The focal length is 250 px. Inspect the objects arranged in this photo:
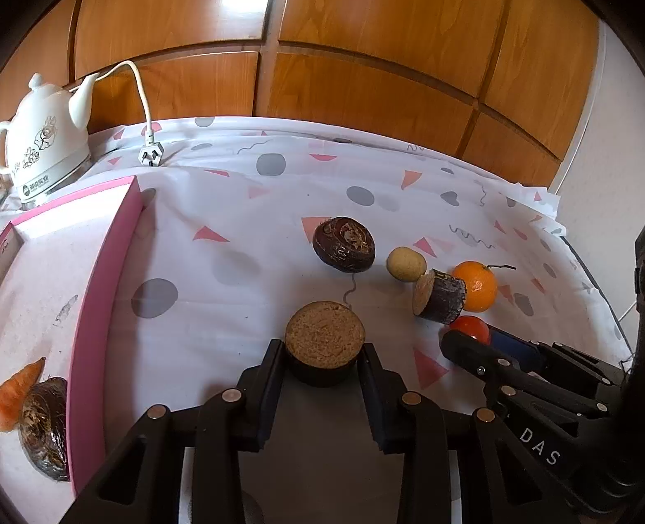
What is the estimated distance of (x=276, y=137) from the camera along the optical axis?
32.5 cm

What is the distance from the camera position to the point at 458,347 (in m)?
0.12

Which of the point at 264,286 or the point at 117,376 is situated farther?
the point at 264,286

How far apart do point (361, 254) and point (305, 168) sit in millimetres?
137

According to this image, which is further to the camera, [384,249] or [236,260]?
[384,249]

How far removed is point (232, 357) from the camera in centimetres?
10.9

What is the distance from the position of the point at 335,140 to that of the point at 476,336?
13.72 inches

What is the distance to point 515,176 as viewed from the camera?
46.0 centimetres

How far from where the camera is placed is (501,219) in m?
0.32

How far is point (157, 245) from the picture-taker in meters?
0.15

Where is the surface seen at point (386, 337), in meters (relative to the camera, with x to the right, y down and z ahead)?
(0.037, 0.043, 0.137)

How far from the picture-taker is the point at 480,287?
0.15m

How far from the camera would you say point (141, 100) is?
0.895 feet

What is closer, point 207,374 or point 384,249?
point 207,374

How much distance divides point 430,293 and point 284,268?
0.09 meters

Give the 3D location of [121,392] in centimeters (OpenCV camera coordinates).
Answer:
(-9.4, 5.8, 7.8)

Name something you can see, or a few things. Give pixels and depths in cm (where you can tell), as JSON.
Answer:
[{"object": "carrot", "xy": [17, 394]}, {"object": "pink tray", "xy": [100, 308]}, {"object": "dark-skinned cut chunk", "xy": [325, 335], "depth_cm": 10.6}]
